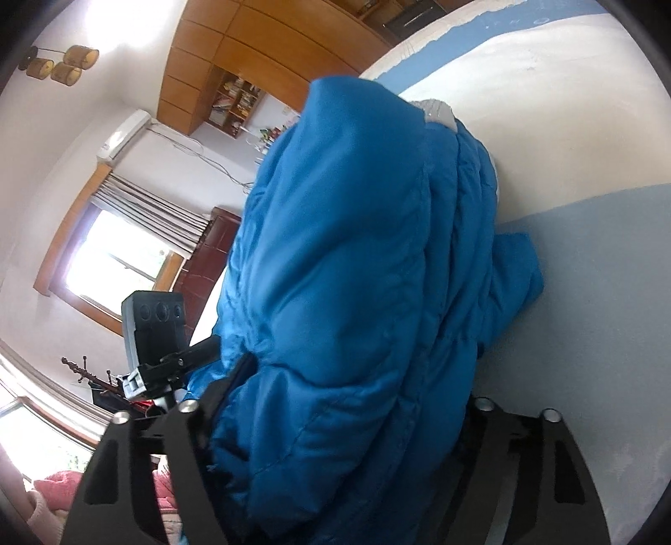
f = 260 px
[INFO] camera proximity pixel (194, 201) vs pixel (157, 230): Pixel (157, 230)
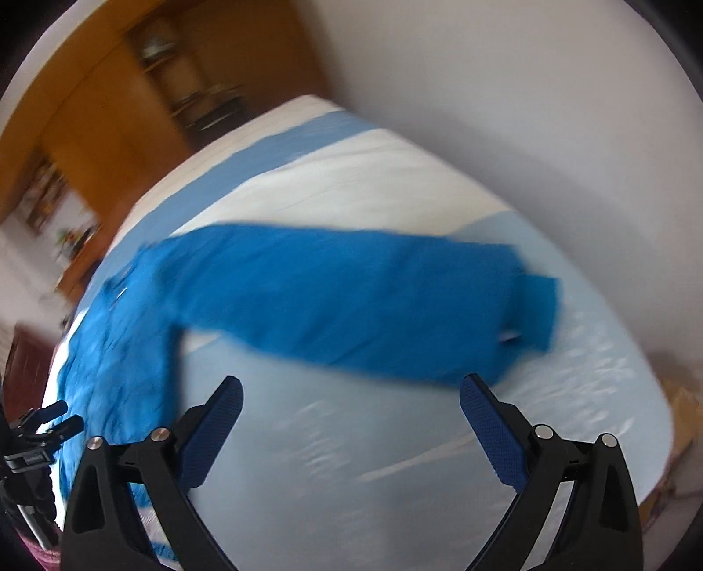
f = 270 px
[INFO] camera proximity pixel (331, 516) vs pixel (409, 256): Pixel (331, 516)
